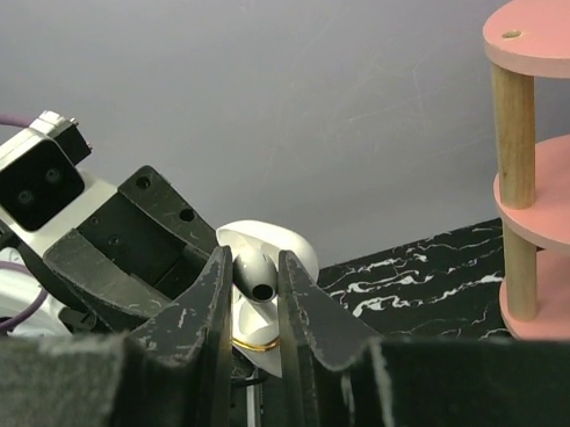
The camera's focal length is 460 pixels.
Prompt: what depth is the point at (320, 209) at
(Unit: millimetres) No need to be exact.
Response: 731 millimetres

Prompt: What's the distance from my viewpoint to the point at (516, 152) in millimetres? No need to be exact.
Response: 402 millimetres

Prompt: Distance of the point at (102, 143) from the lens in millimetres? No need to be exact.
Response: 651 millimetres

